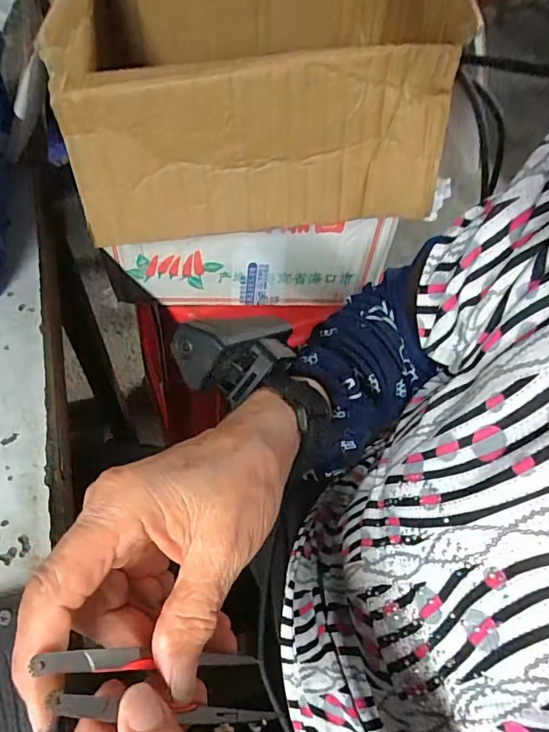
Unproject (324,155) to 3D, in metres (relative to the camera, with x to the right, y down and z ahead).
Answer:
(0.032, -0.149, 0.408)

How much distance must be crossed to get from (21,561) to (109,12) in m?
0.59

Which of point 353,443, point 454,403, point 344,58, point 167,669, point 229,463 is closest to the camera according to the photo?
point 167,669

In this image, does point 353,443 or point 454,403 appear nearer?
point 454,403

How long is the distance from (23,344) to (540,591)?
335 mm

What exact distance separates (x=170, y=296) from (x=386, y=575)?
396 millimetres

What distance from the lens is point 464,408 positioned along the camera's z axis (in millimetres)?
235

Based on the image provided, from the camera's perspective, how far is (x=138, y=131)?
38.7 centimetres

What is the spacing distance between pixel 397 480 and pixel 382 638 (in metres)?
0.08

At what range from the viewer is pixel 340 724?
0.25 meters

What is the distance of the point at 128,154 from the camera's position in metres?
0.40

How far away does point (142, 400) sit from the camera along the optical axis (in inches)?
40.73

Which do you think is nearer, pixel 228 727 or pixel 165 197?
pixel 228 727

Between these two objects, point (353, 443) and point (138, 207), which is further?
point (138, 207)

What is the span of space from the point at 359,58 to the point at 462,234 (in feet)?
0.50

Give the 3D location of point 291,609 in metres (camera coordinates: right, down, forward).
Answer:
(0.012, 0.173, 0.315)

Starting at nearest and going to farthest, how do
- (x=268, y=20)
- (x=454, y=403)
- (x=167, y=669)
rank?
(x=167, y=669), (x=454, y=403), (x=268, y=20)

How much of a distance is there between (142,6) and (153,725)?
67.4 centimetres

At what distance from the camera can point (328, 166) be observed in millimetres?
412

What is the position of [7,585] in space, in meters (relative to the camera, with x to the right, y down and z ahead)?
(-0.143, 0.117, 0.222)

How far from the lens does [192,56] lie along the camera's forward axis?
2.088ft

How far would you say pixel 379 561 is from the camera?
25.0 centimetres

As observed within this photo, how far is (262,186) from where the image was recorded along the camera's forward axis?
0.42 meters
